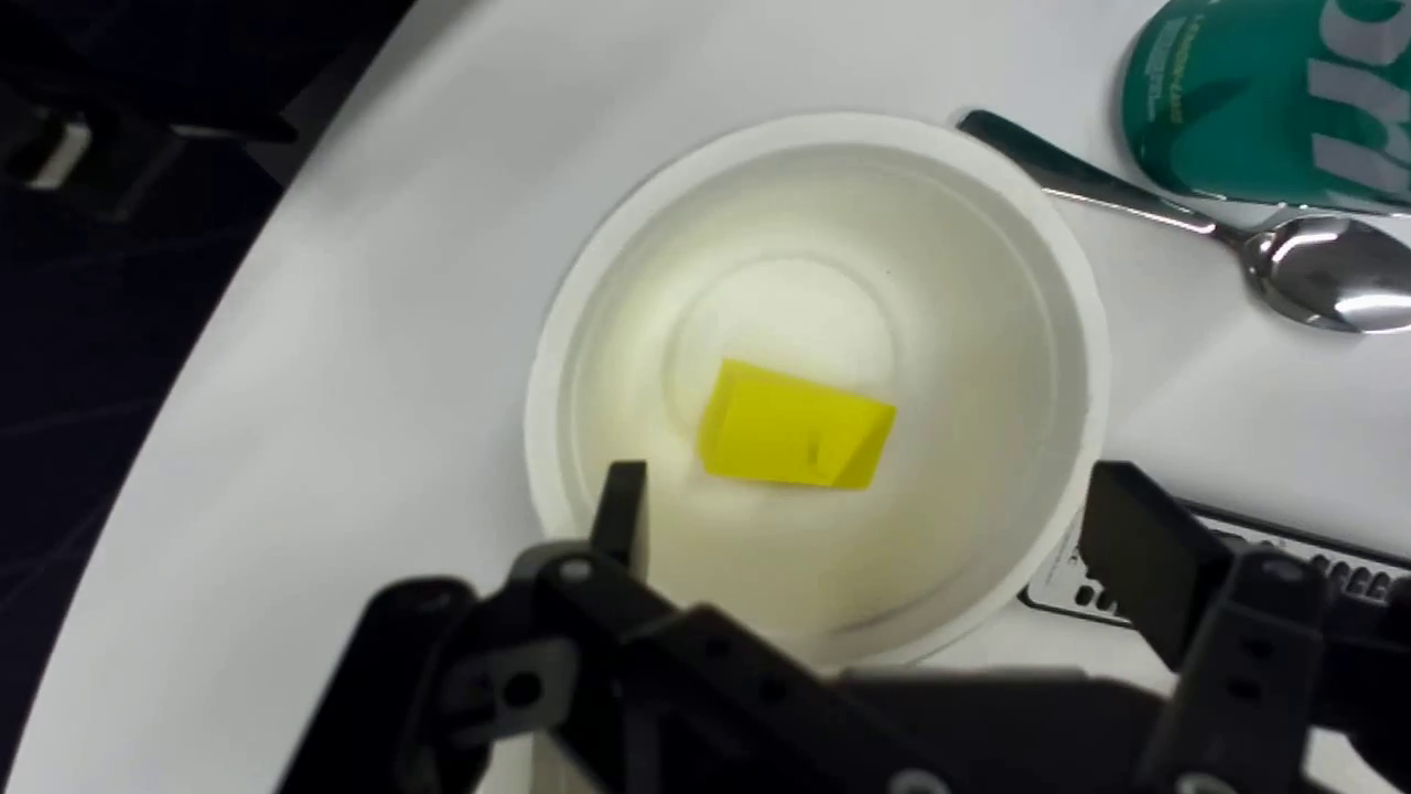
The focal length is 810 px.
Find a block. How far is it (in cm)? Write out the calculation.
Pixel: (785, 429)
Edge pixels: (704, 411), (879, 460)
Apparent size = sqrt((879 - 704)^2 + (460 - 411)^2) = 182 px
Real size: about 6.2 cm
Depth = focal length * real size / apparent size = 810 * 6.2 / 182 = 27.6 cm
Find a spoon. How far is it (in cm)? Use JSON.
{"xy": [1324, 276], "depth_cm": 28.1}
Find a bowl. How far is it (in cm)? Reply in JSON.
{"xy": [547, 419], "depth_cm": 22.0}
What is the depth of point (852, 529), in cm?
26.7
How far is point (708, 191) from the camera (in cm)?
21.4
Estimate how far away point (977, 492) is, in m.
0.257
